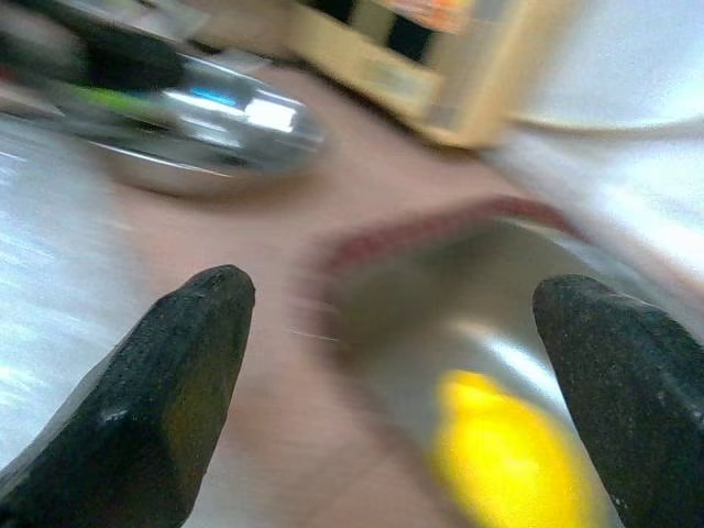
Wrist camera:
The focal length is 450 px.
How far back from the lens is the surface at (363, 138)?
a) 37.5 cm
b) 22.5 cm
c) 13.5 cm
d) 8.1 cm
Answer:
a
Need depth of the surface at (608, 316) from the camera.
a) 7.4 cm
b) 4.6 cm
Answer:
a
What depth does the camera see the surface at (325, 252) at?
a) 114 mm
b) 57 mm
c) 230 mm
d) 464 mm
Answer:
c
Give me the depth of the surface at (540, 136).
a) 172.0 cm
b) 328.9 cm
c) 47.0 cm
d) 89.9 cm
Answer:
c
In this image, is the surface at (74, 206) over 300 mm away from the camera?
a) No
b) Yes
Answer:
a
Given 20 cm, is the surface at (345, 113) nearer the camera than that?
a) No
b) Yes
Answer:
a
